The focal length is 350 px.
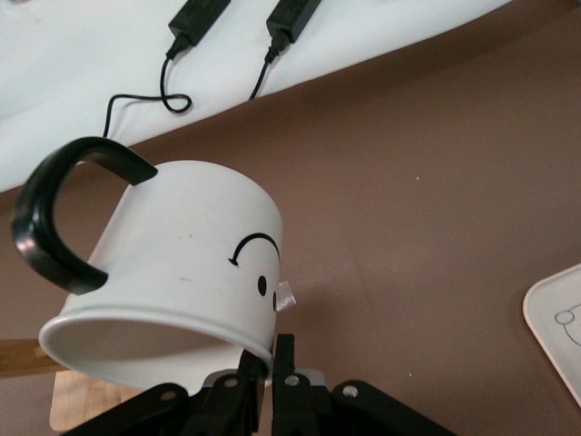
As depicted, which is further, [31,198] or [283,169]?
[283,169]

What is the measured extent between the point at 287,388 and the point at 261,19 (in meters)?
0.592

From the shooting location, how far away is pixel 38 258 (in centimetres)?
10.1

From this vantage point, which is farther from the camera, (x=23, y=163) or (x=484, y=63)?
(x=23, y=163)

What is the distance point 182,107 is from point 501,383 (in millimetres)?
539

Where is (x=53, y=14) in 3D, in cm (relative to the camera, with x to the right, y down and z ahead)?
(-45.5, -39.3, 66.1)

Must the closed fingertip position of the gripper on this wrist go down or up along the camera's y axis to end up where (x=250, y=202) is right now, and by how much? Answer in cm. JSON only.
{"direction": "up", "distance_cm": 7.1}

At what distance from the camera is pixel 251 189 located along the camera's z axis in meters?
0.163

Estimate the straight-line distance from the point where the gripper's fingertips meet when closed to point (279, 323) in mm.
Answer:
246

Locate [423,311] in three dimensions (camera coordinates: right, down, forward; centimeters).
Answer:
(14.1, 9.6, 38.0)

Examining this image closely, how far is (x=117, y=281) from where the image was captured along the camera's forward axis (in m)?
0.116

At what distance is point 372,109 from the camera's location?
18.41 inches

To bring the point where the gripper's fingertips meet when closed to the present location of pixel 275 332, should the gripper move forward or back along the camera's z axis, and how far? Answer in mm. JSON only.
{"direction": "forward", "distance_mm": 236}

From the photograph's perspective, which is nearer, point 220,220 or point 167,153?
point 220,220

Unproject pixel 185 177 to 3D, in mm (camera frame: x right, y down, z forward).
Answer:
(-47, -19, 153)

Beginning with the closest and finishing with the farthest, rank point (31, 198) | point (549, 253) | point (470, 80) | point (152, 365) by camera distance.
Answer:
point (31, 198) < point (152, 365) < point (549, 253) < point (470, 80)

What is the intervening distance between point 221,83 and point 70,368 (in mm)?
480

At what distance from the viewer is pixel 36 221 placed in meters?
0.102

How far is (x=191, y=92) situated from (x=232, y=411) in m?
0.534

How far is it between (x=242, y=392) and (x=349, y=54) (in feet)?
1.681

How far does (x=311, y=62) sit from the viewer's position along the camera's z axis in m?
0.523

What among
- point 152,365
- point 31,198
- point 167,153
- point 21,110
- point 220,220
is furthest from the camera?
point 21,110

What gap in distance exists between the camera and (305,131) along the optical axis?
0.476 m

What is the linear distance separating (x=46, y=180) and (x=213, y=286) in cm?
6.3

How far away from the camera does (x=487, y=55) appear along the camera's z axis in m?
0.462

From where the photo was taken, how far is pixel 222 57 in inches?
21.82

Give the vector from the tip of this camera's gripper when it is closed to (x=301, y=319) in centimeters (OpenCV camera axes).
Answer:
(2.0, 4.8, 23.6)
